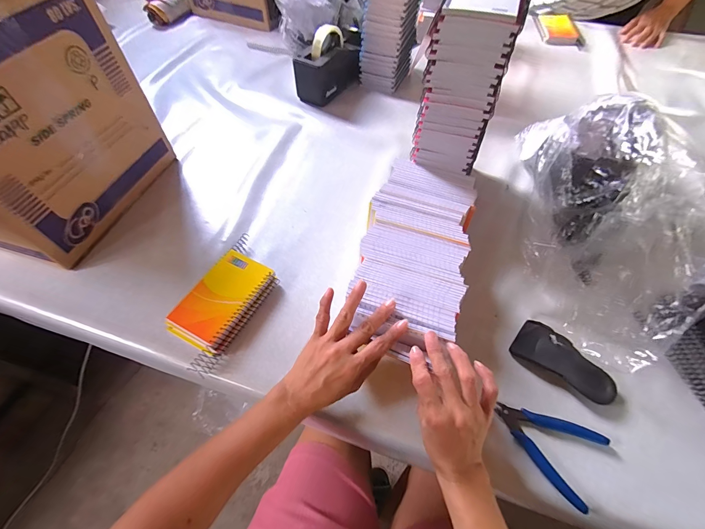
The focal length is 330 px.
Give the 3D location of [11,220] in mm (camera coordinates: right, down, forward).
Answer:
(-438, -56, 426)

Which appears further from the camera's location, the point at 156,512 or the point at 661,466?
the point at 661,466

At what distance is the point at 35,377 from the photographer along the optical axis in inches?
41.70

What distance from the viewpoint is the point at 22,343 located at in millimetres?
1018

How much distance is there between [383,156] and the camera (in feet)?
2.13

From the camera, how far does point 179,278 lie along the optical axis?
504 millimetres

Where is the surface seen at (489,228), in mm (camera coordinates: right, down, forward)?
(227, -59, 549)

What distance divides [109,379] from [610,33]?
1832 millimetres

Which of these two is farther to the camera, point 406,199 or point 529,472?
point 406,199

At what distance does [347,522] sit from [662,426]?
0.41 meters

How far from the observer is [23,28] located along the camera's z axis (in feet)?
1.24

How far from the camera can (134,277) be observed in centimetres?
50.2

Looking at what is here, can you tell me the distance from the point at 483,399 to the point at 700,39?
122.4 centimetres

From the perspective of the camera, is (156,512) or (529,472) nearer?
(156,512)

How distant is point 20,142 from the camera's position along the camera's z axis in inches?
15.89

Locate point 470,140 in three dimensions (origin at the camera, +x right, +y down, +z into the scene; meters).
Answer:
(0.167, -0.176, 0.472)

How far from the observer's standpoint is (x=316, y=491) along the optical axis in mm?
486

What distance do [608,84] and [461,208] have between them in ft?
2.02

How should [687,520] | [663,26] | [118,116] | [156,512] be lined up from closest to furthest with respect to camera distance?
[156,512], [687,520], [118,116], [663,26]

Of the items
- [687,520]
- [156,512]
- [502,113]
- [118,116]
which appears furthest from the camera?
[502,113]

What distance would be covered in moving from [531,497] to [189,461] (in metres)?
0.36

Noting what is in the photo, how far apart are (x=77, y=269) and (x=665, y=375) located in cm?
82.3

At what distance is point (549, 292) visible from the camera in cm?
46.2
